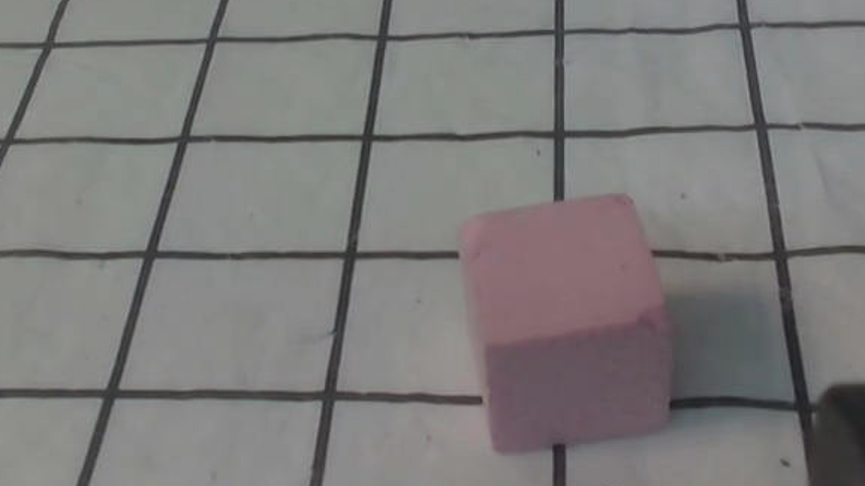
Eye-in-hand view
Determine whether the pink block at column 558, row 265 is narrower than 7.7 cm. Yes
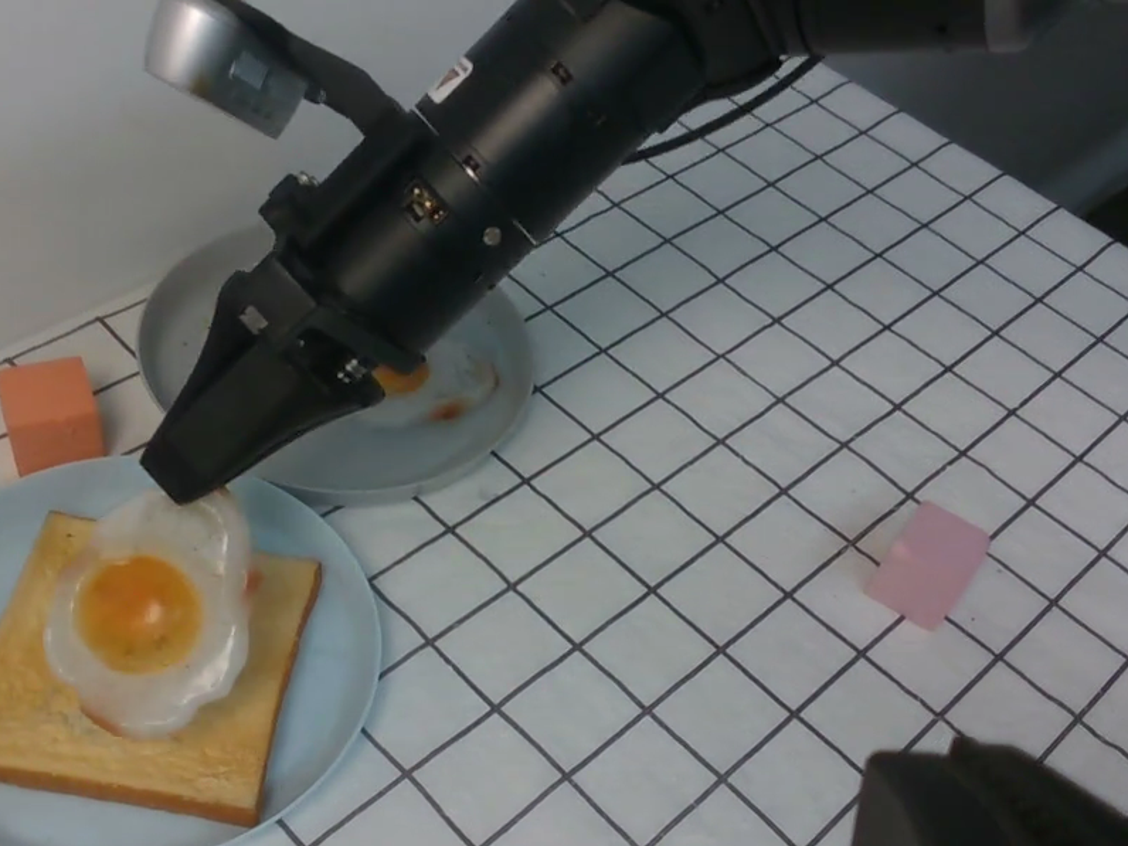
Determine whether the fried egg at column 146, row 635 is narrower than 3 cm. No
